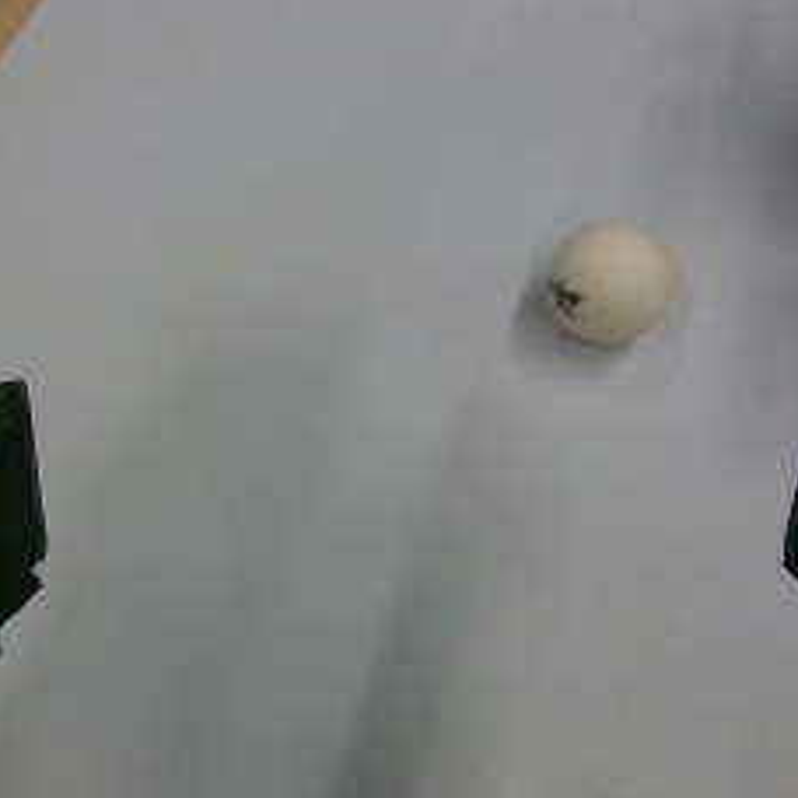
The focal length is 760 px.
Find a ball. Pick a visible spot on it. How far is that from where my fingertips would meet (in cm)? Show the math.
Where the fingertips would meet: at (407, 435), depth ~ 11.4 cm
Ball: at (614, 281), depth ~ 23.4 cm
Ahead = object depth - fingertip depth = 23.4 - 11.4 = 12.0 cm
Right of the fingertips ~ 7.4 cm
Down from the fingertips ~ -4.0 cm
Total distance = sqrt(ahead**2 + right**2 + down**2) = sqrt(12.0**2 + 7.4**2 + (-4.0)**2) = 14.7 cm
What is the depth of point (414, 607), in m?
0.23
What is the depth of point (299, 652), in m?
0.23
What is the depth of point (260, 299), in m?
0.29
